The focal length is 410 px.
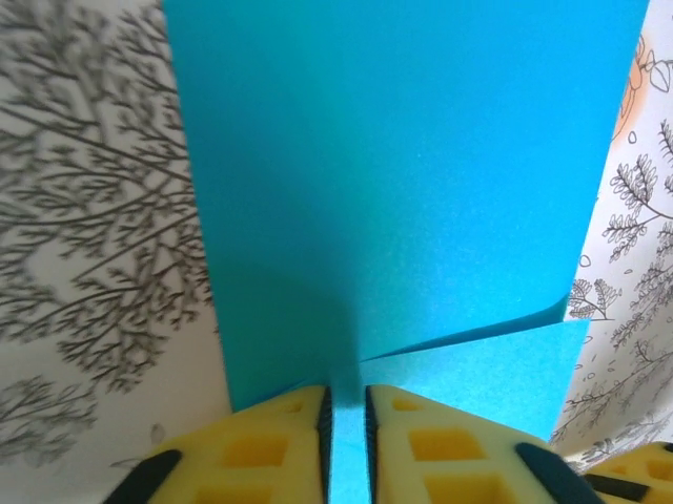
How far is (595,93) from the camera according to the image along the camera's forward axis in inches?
3.84

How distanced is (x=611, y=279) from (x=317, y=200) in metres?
0.12

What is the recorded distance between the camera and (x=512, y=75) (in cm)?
8.3

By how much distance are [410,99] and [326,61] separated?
0.059 ft

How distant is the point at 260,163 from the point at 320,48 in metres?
0.02

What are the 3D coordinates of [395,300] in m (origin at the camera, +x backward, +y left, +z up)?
(-0.092, -0.013, -0.011)

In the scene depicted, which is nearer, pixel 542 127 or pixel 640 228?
pixel 542 127

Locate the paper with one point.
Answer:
[400, 179]

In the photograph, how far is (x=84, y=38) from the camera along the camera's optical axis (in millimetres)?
51

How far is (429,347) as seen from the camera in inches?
4.09

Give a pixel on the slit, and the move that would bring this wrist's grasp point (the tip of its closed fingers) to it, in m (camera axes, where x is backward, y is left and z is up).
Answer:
[538, 321], offset (-0.030, -0.058, 0.013)

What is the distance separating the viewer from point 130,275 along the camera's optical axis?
0.06m

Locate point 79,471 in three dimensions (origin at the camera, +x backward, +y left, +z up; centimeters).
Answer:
(-7.2, 4.6, -3.9)

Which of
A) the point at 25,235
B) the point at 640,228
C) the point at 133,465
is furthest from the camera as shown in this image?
the point at 640,228

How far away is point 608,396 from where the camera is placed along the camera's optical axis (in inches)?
6.85

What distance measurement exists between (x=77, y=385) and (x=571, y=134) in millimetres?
116

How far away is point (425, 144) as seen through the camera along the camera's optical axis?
8.0 cm

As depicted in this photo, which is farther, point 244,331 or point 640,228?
point 640,228

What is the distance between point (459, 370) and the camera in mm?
113
